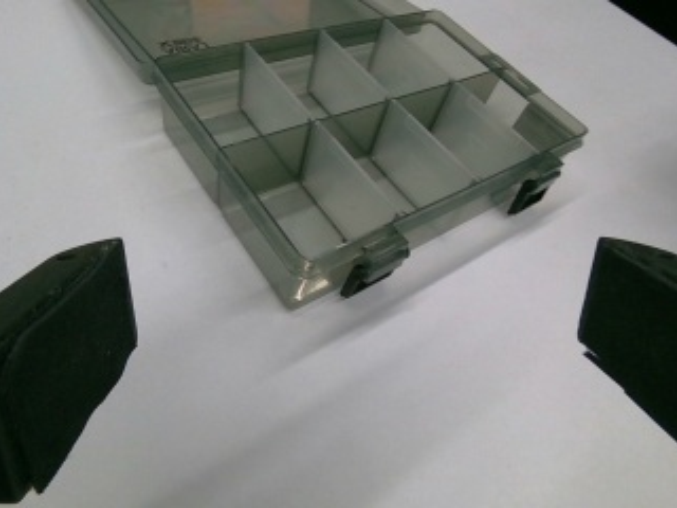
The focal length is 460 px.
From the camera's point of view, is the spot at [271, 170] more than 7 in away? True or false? true
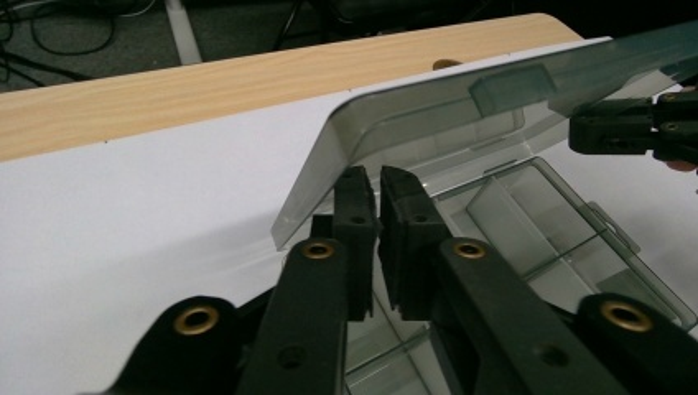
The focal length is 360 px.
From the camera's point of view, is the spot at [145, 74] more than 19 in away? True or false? false
